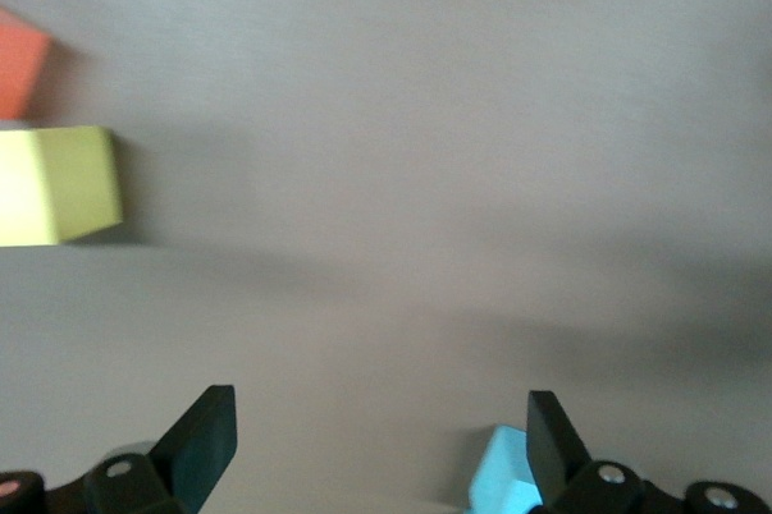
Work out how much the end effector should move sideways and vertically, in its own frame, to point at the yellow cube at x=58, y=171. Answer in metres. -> 0.198 m to the left, 0.084 m up
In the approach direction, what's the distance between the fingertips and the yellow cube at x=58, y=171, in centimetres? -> 13.1 cm
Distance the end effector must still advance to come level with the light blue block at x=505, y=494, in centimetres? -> 12.9 cm
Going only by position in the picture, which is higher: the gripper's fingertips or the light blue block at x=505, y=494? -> the gripper's fingertips
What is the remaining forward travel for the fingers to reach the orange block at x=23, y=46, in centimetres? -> 15.4 cm
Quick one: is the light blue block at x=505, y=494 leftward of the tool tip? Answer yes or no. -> no
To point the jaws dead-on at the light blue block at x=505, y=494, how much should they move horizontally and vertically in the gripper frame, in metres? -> 0.066 m to the right, 0.113 m down
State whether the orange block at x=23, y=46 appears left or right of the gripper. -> left
